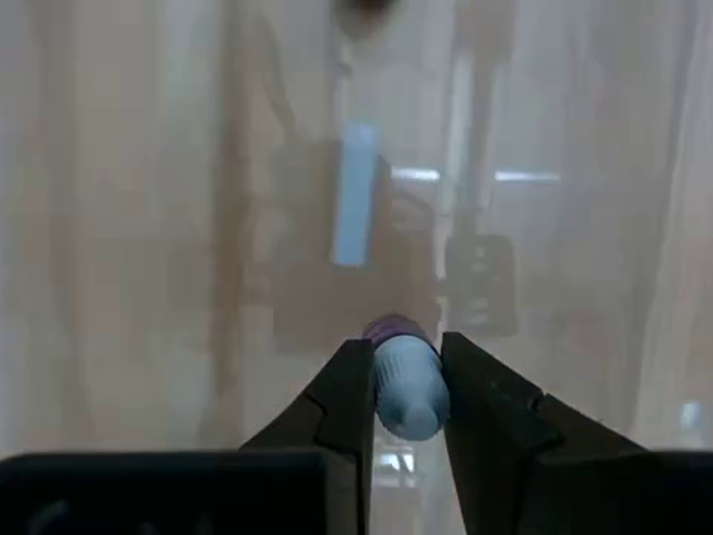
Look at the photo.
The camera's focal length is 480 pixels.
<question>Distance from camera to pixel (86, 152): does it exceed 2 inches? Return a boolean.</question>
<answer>true</answer>
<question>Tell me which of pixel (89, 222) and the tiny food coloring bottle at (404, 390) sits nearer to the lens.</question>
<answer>the tiny food coloring bottle at (404, 390)</answer>
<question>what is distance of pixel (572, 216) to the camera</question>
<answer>5.5 inches</answer>
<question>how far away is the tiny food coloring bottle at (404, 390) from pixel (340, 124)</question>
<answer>3.1 inches</answer>
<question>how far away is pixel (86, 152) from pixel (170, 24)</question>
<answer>1.6 inches</answer>
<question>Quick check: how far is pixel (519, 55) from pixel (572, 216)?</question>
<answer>1.9 inches</answer>
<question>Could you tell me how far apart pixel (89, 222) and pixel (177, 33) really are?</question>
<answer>2.2 inches</answer>
